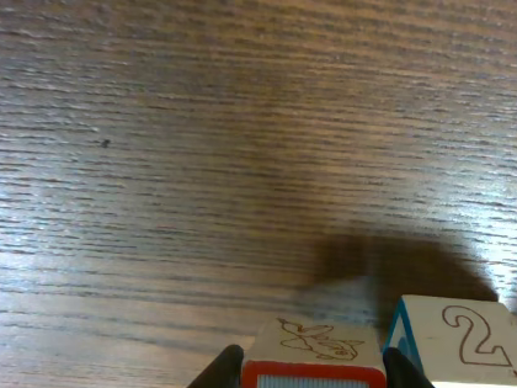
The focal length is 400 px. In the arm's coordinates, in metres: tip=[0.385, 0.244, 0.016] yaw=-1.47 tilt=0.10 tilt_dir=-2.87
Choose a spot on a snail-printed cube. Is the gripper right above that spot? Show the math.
Snail-printed cube: at (312, 382)
Where the gripper would land: (309, 341)
Error right in the image ≈ 0.000 m
Error up in the image ≈ 0.011 m, ignoring height (the point only appears below the landing spot because of the viewpoint)
Image right, in the arm's axes = (cos(yaw), sin(yaw)) = (cos(-1.47), sin(-1.47)) = (0.101, -0.995)
Image up, in the arm's axes = (-sin(yaw), cos(yaw)) = (0.995, 0.101)
Move = error right × image right + error up × image up = 0.000 × (0.101, -0.995) + 0.011 × (0.995, 0.101) = (0.011, 0.001) m
New position = tip + move = (0.385, 0.244) + (0.011, 0.001) = (0.396, 0.245) m
Length of the move = √(0.011² + 0.001²) = 0.011 m
Lined up (within 0.02 m)? 0.011 < 0.02, so yes
